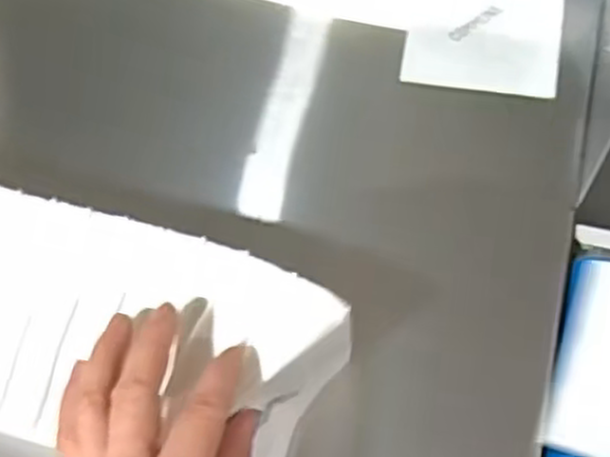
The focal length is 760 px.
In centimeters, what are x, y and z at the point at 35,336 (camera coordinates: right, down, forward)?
(-13.0, 5.4, 39.0)

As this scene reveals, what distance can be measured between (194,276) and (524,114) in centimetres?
29.5

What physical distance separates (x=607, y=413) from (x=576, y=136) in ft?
0.669

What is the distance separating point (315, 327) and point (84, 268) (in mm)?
121

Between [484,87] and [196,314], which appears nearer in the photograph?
[196,314]

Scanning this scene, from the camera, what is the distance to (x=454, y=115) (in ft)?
1.914

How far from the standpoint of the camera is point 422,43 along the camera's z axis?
0.582 meters

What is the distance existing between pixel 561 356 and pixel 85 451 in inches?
11.27

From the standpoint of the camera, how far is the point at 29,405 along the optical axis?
37.1cm

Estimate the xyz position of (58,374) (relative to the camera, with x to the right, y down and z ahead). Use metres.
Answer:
(-0.117, 0.071, 0.378)

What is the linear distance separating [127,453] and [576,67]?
0.418 metres

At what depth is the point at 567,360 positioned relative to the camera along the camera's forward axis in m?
0.456

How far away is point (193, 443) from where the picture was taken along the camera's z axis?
32.1 cm

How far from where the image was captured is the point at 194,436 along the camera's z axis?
1.057 feet

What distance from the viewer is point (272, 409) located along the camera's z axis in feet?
1.359

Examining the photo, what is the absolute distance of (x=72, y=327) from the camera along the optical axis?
390mm

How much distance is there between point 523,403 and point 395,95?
10.07 inches

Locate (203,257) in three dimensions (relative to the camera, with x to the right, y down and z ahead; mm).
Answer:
(-50, 15, 397)

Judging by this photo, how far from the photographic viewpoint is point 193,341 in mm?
381

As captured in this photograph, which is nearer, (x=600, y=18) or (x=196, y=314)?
(x=196, y=314)

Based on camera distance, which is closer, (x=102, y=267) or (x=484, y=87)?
(x=102, y=267)
